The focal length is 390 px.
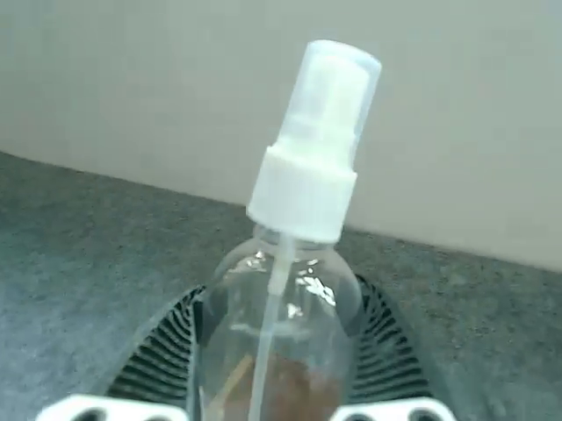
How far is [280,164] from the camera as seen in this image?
0.316 feet

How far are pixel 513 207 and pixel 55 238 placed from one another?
36.0 centimetres

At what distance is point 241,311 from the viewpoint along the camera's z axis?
0.10m

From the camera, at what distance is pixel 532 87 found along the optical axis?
0.763ft

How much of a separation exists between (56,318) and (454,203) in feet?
0.93

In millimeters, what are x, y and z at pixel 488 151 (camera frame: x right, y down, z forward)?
(130, -39, 261)

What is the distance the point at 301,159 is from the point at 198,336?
5.2cm

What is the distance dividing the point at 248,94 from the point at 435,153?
0.15 m

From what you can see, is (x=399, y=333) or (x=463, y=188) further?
(x=463, y=188)

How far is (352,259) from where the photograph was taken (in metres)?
0.30

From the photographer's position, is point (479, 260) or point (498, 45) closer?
point (498, 45)

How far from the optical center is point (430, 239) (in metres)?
0.31

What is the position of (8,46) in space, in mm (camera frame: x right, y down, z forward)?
(-281, -164, 390)

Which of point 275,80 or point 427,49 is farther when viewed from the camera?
point 275,80

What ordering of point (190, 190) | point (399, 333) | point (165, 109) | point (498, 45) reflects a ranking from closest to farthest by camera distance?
1. point (399, 333)
2. point (498, 45)
3. point (165, 109)
4. point (190, 190)

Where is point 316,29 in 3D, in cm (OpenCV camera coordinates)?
(1.7, -12.2, 26.6)

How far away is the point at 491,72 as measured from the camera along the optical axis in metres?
0.24

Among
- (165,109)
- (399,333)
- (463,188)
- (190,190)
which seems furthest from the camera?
(190,190)

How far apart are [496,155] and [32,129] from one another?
0.46 metres

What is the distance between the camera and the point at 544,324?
0.24m

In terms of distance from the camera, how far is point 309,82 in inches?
3.77

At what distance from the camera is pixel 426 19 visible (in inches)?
9.34

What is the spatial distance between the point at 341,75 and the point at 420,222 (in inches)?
9.22
